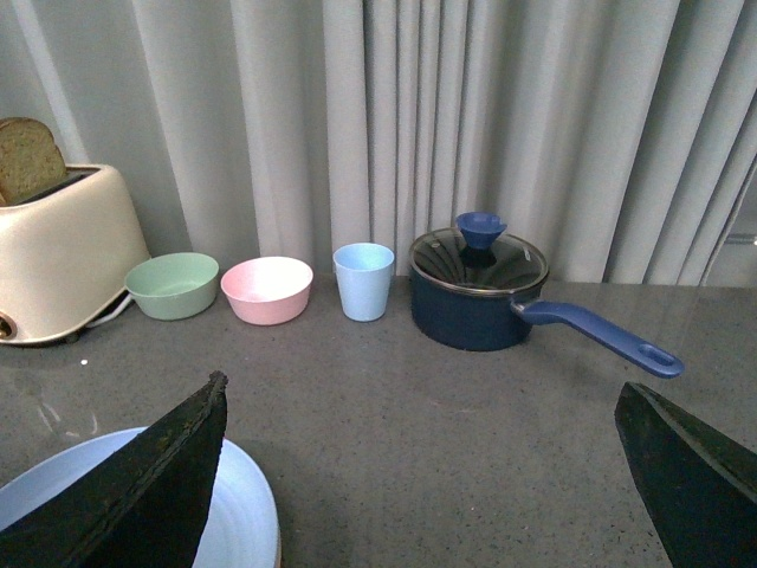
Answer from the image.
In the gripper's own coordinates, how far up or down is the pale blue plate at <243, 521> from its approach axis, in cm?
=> down by 24.3 centimetres
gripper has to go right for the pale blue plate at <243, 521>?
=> no
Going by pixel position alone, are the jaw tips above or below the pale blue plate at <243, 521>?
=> above
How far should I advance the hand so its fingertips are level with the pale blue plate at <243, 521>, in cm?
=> 13.2 centimetres
